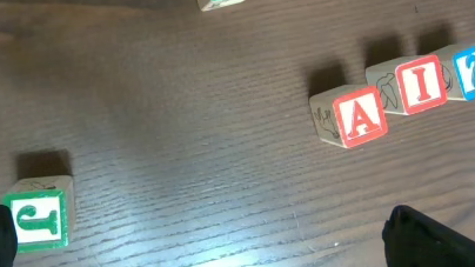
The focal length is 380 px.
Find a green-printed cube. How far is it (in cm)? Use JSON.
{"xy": [38, 199], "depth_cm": 18.8}
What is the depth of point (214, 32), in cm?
23.3
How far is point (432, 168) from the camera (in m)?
0.265
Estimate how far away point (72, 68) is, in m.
0.218
